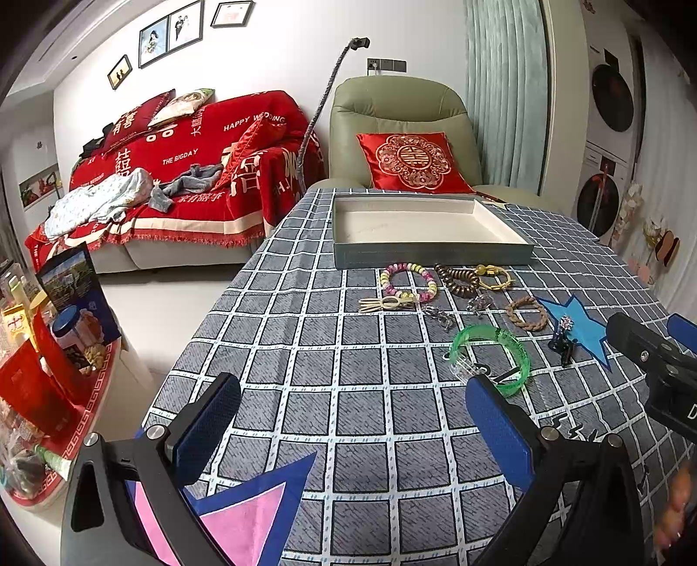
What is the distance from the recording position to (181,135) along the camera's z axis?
126.8cm

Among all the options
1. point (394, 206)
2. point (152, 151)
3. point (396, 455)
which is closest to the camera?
point (396, 455)

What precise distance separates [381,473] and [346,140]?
128.1 cm

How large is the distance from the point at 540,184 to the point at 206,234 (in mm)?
1554

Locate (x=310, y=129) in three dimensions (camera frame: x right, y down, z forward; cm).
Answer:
(-14.2, -58.0, 78.6)

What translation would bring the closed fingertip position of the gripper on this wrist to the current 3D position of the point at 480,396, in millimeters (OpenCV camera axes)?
(50, 4, -39)

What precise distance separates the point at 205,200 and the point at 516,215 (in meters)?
1.14

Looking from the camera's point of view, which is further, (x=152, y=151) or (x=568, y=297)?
(x=152, y=151)

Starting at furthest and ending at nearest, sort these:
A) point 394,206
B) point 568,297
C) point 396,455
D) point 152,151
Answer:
point 152,151 → point 394,206 → point 568,297 → point 396,455

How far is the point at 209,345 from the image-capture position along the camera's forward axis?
0.748 ft

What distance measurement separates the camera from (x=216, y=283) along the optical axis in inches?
50.65

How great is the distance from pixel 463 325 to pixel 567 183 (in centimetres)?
133.0

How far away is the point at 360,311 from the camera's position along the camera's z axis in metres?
0.27

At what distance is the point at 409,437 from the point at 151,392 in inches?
31.56

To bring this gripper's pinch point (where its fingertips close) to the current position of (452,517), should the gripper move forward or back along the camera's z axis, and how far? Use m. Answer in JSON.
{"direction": "back", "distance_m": 0.018}

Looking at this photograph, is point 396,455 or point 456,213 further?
point 456,213

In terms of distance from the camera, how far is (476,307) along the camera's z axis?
26.5 cm

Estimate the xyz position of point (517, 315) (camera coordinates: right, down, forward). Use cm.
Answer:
(18.3, 2.0, 25.6)

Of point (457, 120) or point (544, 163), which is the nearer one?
point (544, 163)

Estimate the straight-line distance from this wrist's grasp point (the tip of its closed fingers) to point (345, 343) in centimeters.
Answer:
10.5

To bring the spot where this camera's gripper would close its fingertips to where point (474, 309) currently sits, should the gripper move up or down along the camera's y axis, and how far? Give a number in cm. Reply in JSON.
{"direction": "up", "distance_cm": 2.3}

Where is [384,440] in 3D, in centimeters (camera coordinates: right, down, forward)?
(2.2, 9.6, 16.2)

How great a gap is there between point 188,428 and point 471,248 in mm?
343

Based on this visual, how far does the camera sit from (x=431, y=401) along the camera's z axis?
0.18 metres

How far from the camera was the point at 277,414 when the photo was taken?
18.0cm

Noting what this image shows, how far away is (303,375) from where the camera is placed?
209mm

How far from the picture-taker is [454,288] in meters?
0.28
